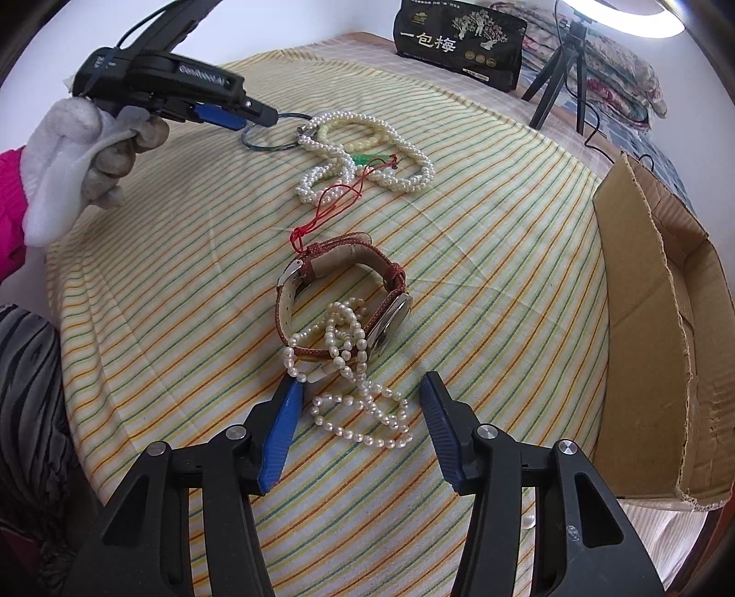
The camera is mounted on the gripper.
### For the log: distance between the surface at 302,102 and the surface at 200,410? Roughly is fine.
About 29 cm.

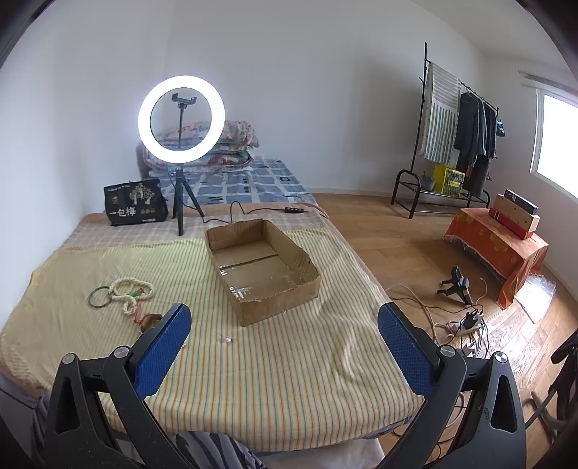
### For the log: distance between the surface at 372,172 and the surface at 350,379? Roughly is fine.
About 210 cm.

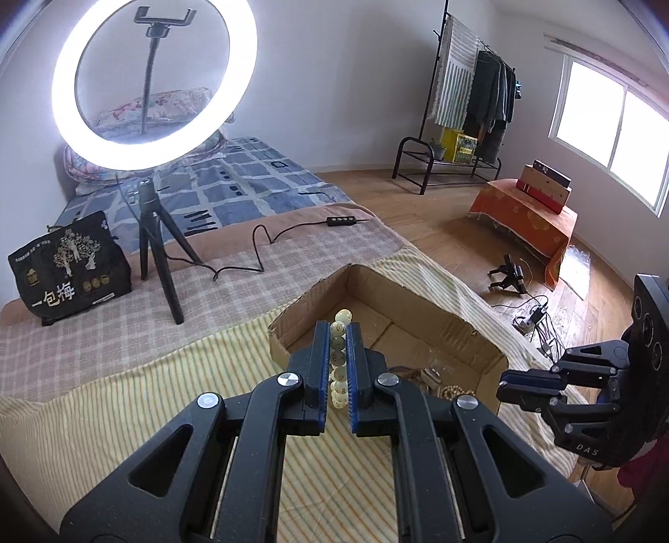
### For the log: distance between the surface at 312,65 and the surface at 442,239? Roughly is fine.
About 134 cm.

